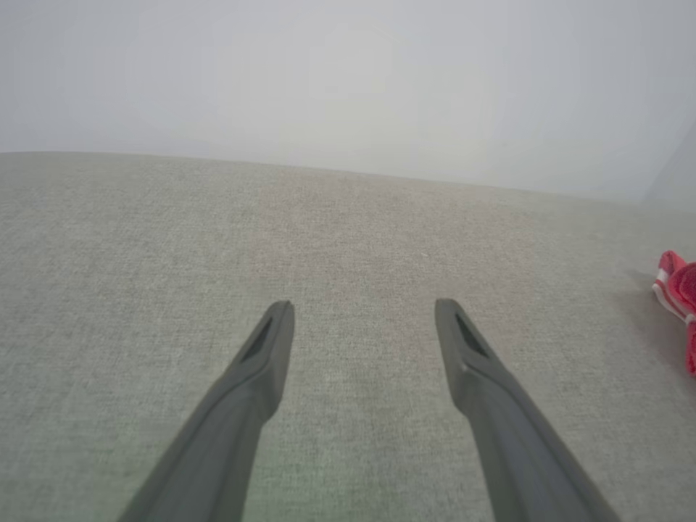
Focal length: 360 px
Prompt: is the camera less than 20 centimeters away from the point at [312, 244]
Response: No.

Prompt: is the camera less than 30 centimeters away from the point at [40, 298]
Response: Yes.

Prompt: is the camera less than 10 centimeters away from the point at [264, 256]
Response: No.

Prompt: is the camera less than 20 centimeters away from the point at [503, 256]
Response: No.

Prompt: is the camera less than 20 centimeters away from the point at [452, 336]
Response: Yes.

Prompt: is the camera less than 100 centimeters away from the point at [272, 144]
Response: Yes.

